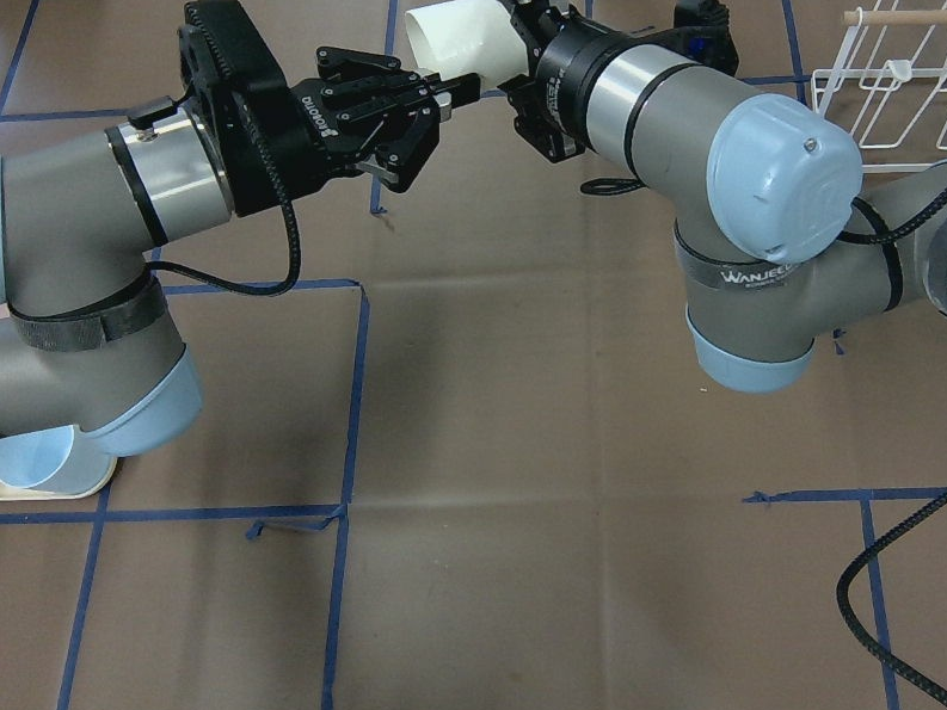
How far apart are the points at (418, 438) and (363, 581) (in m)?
0.14
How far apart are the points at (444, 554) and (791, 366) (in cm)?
42.0
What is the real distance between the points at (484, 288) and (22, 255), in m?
0.47
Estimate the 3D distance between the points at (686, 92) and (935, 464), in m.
0.52
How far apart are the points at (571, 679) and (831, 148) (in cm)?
53.6
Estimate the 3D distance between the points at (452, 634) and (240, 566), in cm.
21.0
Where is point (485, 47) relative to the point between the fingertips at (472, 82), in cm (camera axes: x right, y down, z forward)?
1.1, -2.3, -1.0
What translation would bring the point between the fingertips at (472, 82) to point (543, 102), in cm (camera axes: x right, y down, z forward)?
5.4, 2.8, -6.6
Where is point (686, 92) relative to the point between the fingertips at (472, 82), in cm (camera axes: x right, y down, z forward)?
13.2, 4.3, -15.5
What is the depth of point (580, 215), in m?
0.91
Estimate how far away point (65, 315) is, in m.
0.48
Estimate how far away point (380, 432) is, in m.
0.83
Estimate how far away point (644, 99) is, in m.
0.46
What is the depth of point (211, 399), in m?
0.85
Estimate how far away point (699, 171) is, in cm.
42.0
